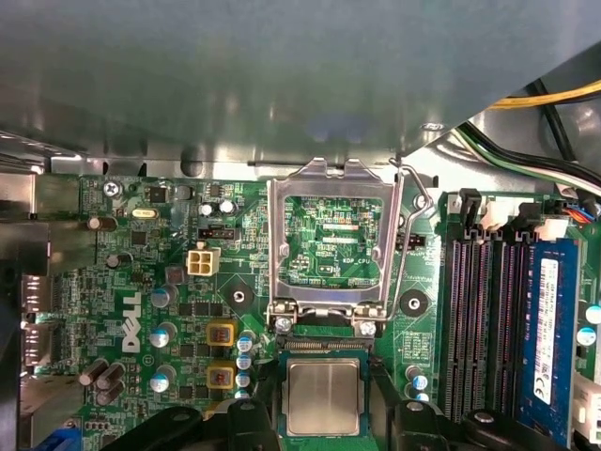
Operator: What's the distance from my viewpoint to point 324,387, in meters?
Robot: 0.148
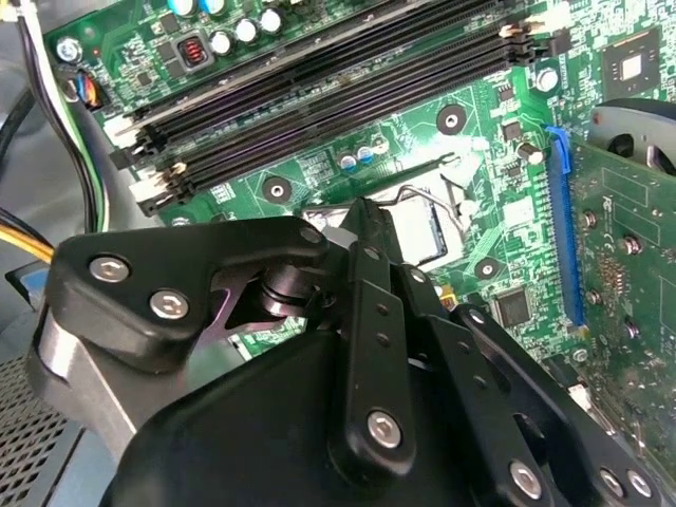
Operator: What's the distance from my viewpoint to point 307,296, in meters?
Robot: 0.114
